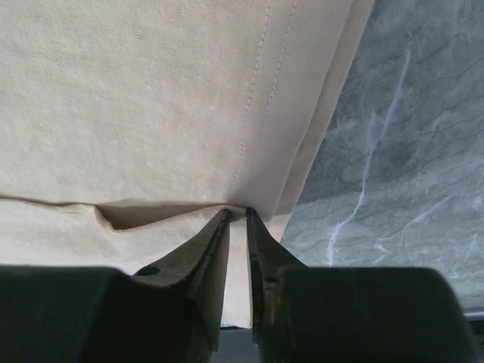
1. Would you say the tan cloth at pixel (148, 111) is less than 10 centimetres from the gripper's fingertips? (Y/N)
Y
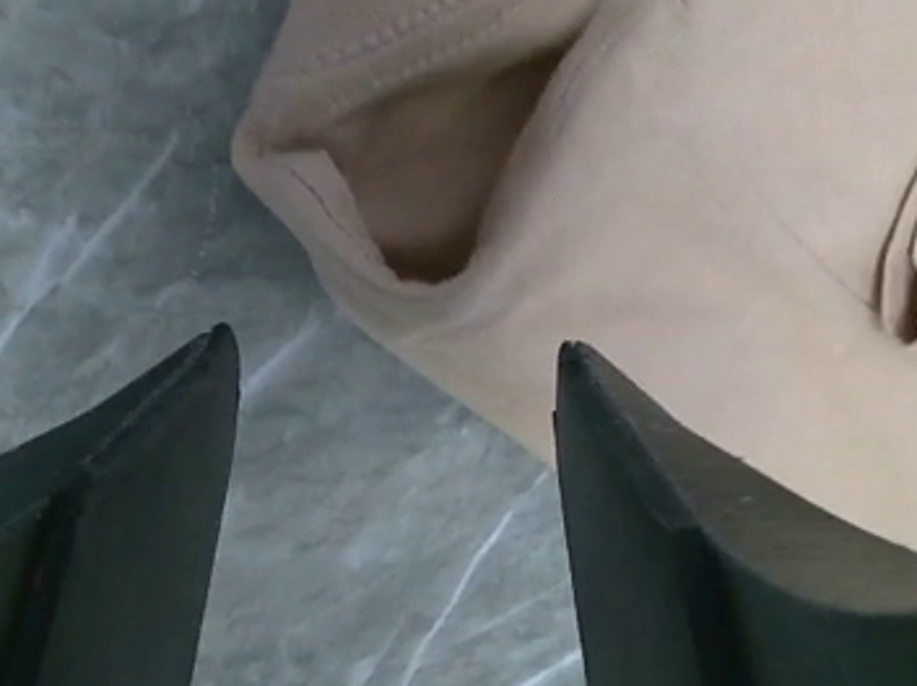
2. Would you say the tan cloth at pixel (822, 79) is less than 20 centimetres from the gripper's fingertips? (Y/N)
Y
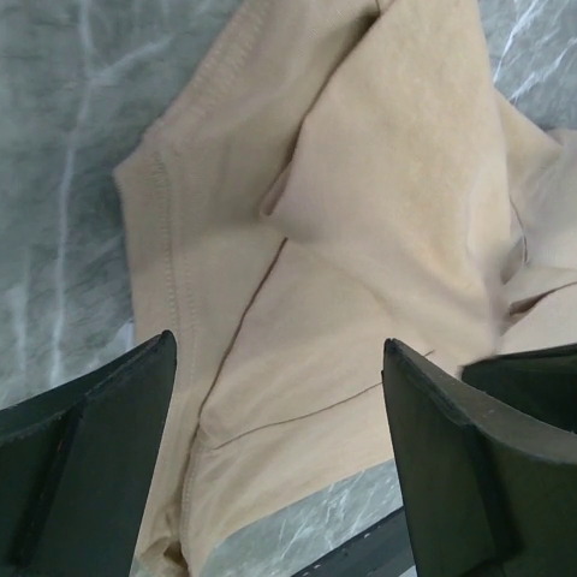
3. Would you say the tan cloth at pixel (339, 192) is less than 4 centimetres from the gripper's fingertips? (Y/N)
N
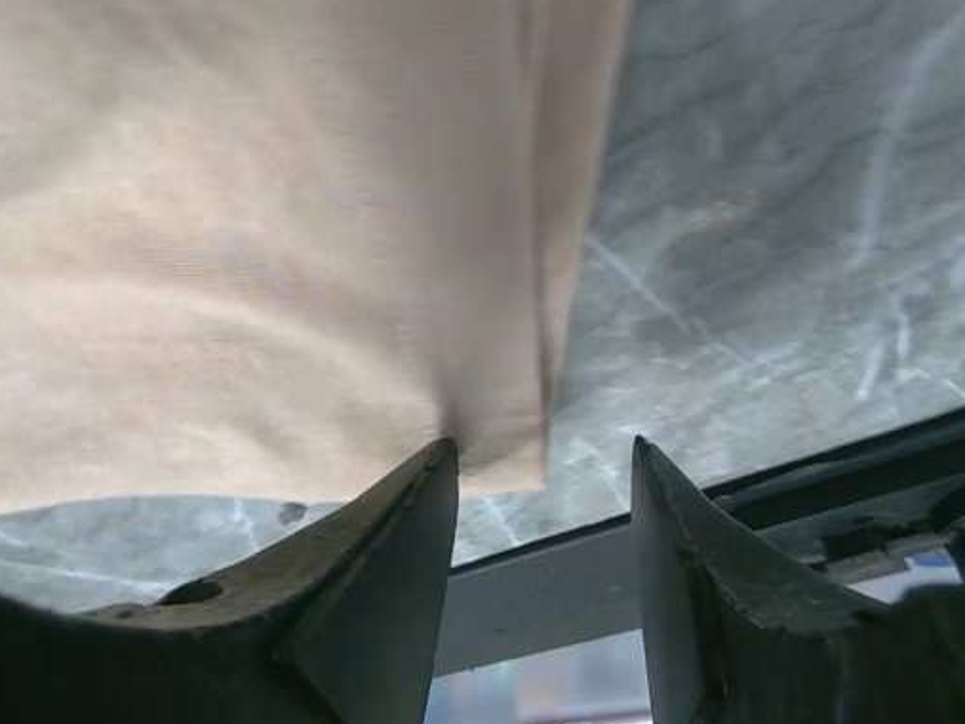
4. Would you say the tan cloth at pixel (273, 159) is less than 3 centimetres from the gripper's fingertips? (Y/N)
N
